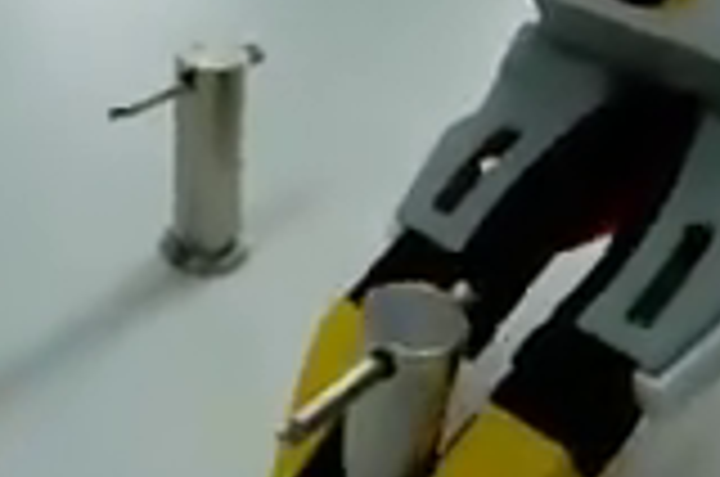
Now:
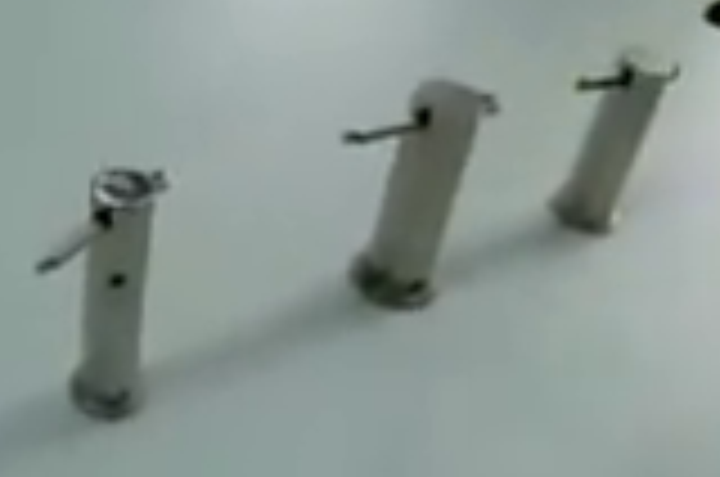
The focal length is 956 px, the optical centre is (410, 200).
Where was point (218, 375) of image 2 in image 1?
[46, 376]
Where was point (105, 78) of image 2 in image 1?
out of view
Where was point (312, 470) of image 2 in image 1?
[151, 448]
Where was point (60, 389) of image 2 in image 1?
out of view
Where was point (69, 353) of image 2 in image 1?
out of view
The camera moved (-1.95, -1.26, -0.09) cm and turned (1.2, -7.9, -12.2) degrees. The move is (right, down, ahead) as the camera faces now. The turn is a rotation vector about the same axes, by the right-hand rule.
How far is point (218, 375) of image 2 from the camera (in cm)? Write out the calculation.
Same point in image 1: (46, 376)
Lens distortion: too large to triangulate
Depth by eye ≈ 23.8 cm
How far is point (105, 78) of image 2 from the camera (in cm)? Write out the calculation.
Same point in image 1: out of view, so can't triangulate
Depth by eye ≈ 33.5 cm
